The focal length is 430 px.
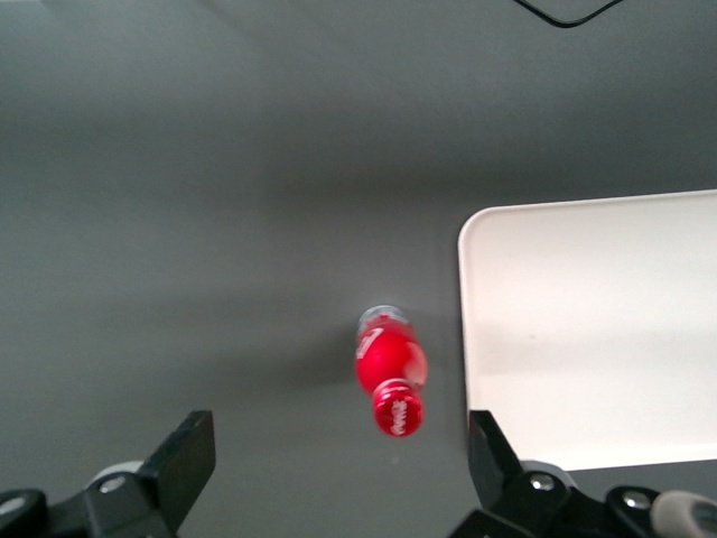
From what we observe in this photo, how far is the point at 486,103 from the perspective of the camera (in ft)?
1.322

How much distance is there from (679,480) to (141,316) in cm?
56.4

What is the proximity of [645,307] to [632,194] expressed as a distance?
112 millimetres

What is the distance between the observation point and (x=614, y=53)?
399 mm

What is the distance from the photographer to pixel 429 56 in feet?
1.308

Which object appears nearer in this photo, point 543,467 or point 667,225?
point 543,467

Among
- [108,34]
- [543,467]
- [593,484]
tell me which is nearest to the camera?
[543,467]

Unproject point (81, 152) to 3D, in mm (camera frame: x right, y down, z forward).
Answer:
(-267, -110, 404)

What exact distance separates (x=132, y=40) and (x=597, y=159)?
450 mm

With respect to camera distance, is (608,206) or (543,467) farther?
(608,206)

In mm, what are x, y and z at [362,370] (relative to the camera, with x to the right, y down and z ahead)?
(-1, 72, 307)

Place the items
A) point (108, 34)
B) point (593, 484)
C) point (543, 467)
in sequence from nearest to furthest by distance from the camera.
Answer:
point (543, 467) → point (108, 34) → point (593, 484)

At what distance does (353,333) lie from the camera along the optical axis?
422 millimetres

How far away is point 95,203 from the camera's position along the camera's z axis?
1.341 ft

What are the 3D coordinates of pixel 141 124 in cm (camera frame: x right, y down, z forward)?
(-20.8, -13.6, 40.2)

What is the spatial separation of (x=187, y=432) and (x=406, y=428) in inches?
5.89

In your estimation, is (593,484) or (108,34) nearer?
(108,34)

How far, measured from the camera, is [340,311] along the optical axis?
42.0 centimetres

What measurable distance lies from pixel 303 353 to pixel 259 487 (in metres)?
0.146

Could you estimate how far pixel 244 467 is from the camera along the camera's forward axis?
0.434 meters

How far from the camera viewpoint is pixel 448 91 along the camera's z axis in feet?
1.318

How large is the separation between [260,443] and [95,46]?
0.409 metres

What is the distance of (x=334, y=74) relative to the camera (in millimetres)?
400
